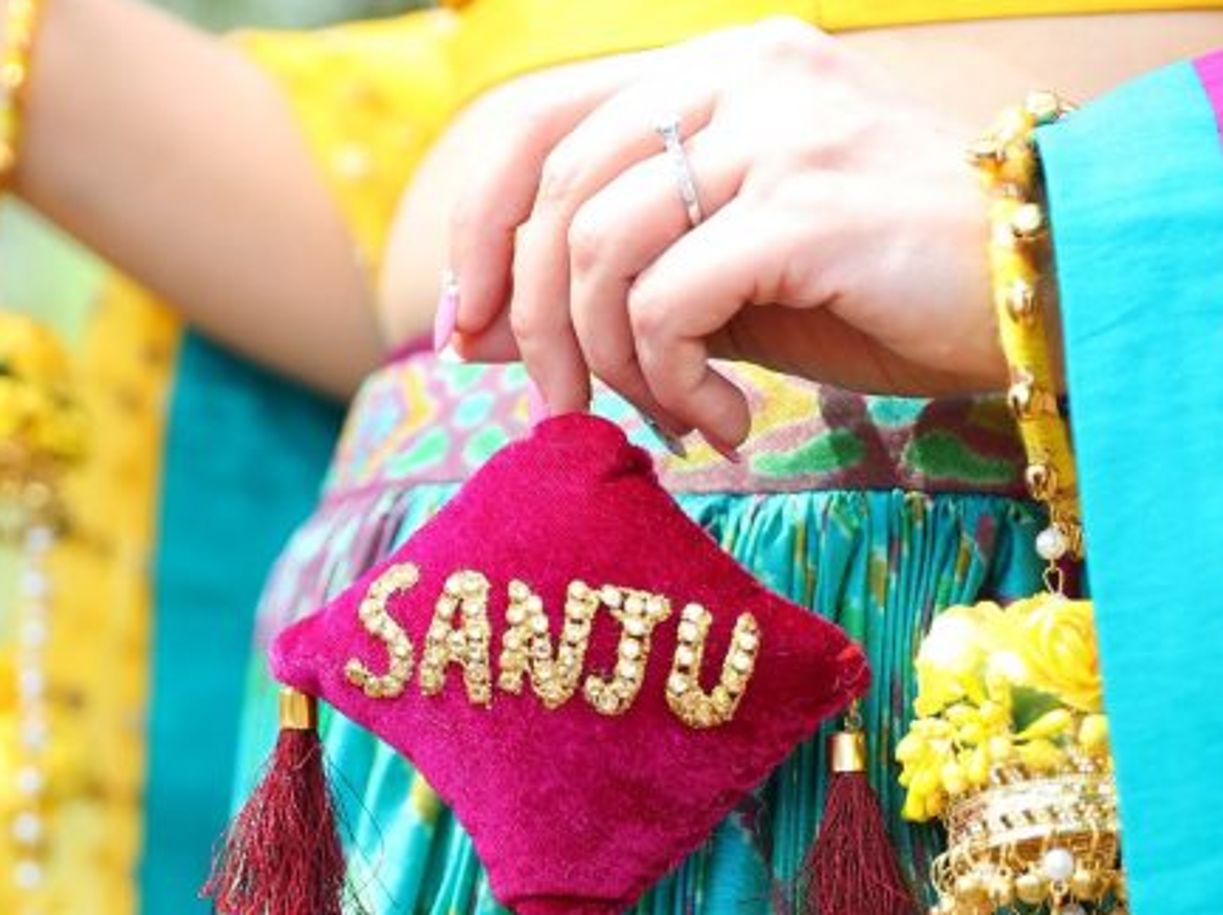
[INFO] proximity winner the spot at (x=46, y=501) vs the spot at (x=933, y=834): the spot at (x=933, y=834)
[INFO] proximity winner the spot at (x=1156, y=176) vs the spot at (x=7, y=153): the spot at (x=1156, y=176)
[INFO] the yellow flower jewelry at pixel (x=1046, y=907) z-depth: 96.6 centimeters
